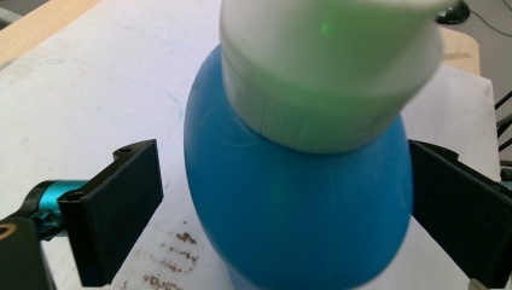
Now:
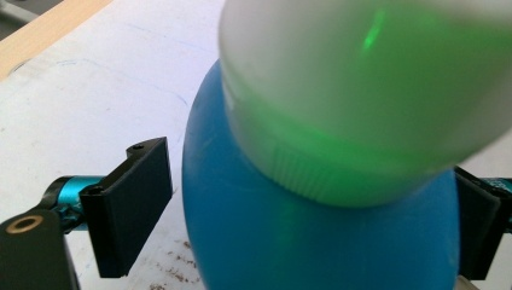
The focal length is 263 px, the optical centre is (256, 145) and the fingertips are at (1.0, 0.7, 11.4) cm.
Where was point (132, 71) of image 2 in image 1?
[122, 70]
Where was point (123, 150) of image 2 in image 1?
[112, 151]
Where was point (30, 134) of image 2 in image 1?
[20, 132]
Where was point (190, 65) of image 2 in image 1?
[180, 65]
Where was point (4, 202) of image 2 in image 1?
out of view
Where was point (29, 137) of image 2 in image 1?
[19, 135]
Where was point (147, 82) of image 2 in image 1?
[138, 81]
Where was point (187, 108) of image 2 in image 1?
[178, 105]
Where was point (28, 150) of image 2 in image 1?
[18, 148]
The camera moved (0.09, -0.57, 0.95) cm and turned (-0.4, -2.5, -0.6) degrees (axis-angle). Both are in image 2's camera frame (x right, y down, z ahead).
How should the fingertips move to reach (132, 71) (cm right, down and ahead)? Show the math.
In image 1: (122, 70)
Lens distortion: small
With the camera's turn undone = (122, 70) rotated by (0.4, 2.5, 0.6) degrees = (137, 68)
Disparity in x = 137 − 132 = 5 px, too small to triangulate
Depth ≈ 28.2 cm
Right of the camera = (x − centre x) × depth ÷ focal length = (132 − 256) × 28.2 ÷ 263 = -13.3 cm
Down from the camera = (y − centre y) × depth ÷ focal length = (71 − 145) × 28.2 ÷ 263 = -7.9 cm
From the fingertips = (right, down, depth) − fingertips = (-13.3, -7.9, 28.2) − (1.0, 0.7, 11.4) = (-14.3, -8.6, 16.8) cm
Is that point where the fingertips would close? no
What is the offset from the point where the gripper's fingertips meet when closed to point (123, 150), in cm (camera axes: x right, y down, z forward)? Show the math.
In image 1: (112, 151)
Lens distortion: small
With the camera's turn undone = (112, 151) rotated by (0.4, 2.5, 0.6) degrees = (127, 148)
Disparity in x = 127 − 123 = 4 px, too small to triangulate
Depth ≈ 23.3 cm
Right of the camera = (x − centre x) × depth ÷ focal length = (123 − 256) × 23.3 ÷ 263 = -11.8 cm
Down from the camera = (y − centre y) × depth ÷ focal length = (150 − 145) × 23.3 ÷ 263 = 0.4 cm
From the fingertips = (right, down, depth) − fingertips = (-11.8, 0.4, 23.3) − (1.0, 0.7, 11.4) = (-12.8, -0.3, 11.9) cm
Is that point where the fingertips would close? no
